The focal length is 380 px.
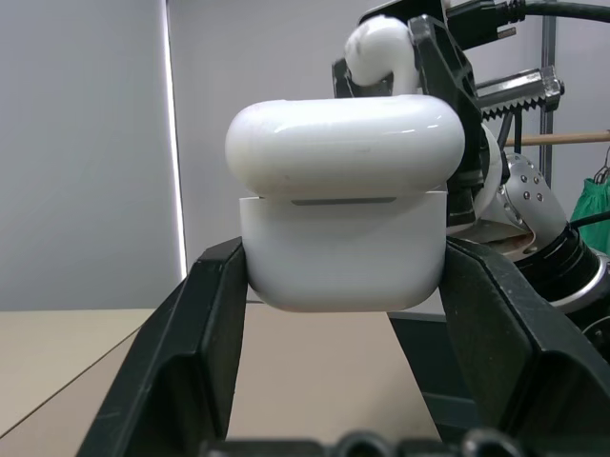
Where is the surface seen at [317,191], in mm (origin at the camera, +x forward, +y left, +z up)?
(79, -3, 8)

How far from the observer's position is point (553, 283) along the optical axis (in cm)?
25.5

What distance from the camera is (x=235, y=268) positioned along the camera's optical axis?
0.087m

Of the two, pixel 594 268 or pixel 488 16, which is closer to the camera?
pixel 488 16

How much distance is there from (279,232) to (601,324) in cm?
27.2

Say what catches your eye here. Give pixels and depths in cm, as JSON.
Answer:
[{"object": "white case", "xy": [345, 207], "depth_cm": 8.7}]

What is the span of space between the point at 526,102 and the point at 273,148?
0.111 m

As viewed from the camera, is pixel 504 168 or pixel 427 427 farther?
pixel 427 427

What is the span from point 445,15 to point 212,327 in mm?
161

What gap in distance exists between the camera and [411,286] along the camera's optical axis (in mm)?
88

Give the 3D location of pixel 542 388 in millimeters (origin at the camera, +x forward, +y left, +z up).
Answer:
(61, -39, -26)

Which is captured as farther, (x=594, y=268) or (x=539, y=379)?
(x=594, y=268)

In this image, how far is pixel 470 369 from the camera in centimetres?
7.7

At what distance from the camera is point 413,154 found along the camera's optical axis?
7.3 cm

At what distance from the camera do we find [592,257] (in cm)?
25.8

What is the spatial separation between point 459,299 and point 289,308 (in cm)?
4.0

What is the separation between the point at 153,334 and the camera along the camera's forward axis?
0.207 ft

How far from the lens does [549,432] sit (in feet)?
0.202
